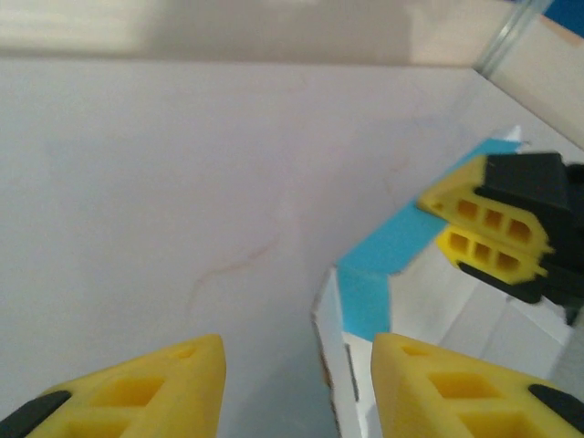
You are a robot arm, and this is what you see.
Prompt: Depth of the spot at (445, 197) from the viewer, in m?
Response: About 0.173 metres from the camera.

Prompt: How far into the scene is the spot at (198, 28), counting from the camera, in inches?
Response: Roughly 17.1 inches from the viewpoint.

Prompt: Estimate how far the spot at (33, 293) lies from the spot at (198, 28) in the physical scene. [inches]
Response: approx 14.1 inches

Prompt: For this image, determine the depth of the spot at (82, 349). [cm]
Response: Depth: 19.9 centimetres.

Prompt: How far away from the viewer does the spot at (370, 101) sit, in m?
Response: Around 0.504 metres.

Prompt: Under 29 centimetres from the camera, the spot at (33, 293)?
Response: Yes

